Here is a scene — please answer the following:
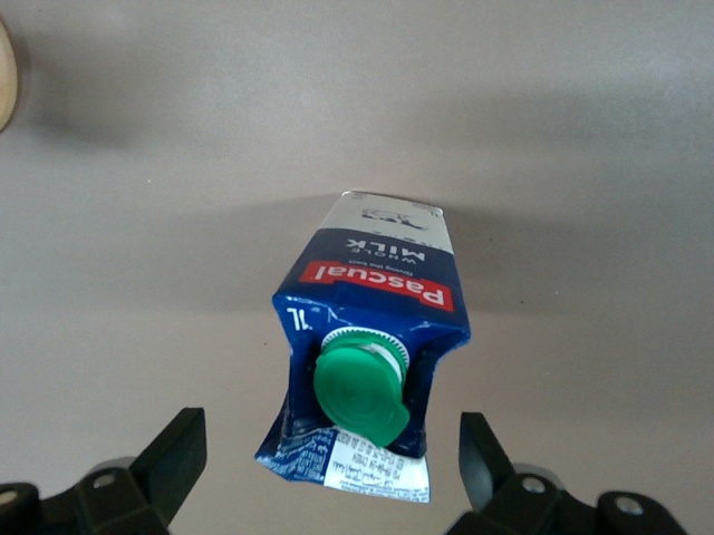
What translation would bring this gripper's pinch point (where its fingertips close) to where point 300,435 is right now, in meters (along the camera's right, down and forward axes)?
(-0.011, -0.003, -0.009)

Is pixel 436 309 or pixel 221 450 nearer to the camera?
pixel 436 309

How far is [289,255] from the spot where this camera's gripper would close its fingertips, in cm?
20.1

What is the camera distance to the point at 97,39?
29.9 cm

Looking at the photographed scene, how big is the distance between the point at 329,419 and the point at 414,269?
0.07 metres

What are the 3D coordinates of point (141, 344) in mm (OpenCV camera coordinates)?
(-200, 66, 391)

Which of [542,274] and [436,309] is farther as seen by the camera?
[542,274]

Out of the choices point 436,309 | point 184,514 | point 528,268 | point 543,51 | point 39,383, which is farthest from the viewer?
point 184,514

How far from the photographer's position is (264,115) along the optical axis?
1.007 feet

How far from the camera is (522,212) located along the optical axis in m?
0.31

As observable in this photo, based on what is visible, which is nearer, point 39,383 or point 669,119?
point 669,119

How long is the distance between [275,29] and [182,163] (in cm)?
11.8

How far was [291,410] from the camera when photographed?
154 millimetres

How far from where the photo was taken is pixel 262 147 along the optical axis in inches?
12.42

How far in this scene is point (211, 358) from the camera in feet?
1.27

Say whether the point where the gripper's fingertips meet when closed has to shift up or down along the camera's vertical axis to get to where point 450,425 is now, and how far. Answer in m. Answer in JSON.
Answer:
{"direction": "down", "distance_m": 0.076}

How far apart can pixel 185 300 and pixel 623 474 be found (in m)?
0.42

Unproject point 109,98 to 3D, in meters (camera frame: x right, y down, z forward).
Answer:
(-0.183, -0.127, 0.313)

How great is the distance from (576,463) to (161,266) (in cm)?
40.6

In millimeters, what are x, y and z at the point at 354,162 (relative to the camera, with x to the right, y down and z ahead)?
(-5, -80, 313)

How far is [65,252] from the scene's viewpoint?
36.4cm

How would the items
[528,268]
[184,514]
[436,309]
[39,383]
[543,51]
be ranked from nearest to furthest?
[436,309], [543,51], [528,268], [39,383], [184,514]

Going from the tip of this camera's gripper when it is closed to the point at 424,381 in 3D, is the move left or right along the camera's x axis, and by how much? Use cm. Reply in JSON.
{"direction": "right", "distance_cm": 3.2}

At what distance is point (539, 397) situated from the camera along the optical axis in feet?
1.21

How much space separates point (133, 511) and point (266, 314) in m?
0.28

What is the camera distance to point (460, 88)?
28.8cm

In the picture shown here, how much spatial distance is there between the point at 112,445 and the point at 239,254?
26.5 cm
